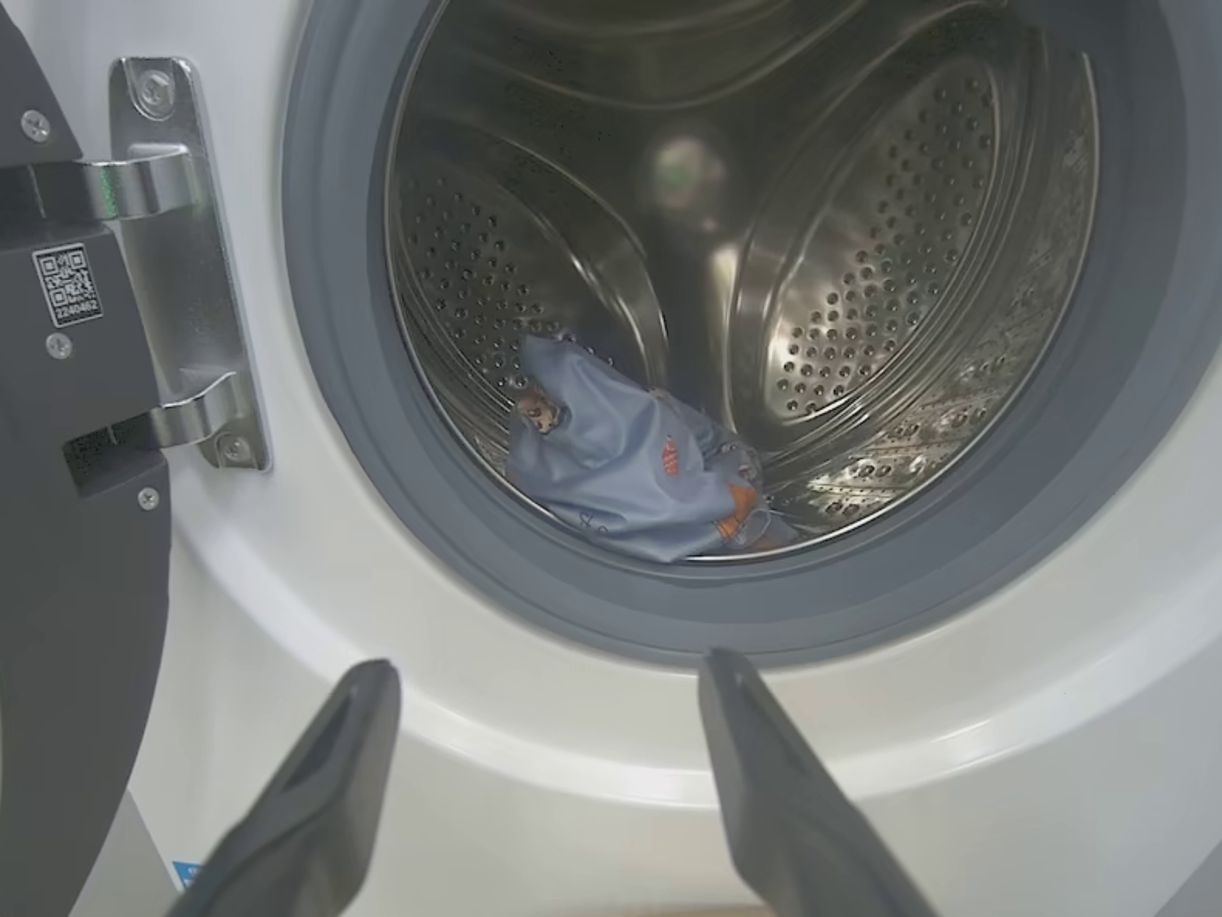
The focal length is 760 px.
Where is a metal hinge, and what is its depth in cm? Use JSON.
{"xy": [178, 263], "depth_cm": 24.1}
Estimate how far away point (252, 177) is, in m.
0.236
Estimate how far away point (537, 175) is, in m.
0.515
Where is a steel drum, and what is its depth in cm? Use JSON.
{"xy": [896, 263], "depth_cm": 53.5}
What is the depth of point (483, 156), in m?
0.489
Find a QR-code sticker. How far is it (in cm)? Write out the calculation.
Location: (67, 286)
Edge pixels: (57, 248), (78, 322)
Apparent size = √((78 - 57)² + (322 - 248)²) = 77 px
Physical size ≈ 1.9 cm
Distance = focal length × physical size / apparent size = 760 × 1.9 / 77 = 18.8 cm
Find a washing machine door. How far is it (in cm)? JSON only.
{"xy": [44, 650], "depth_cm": 22.0}
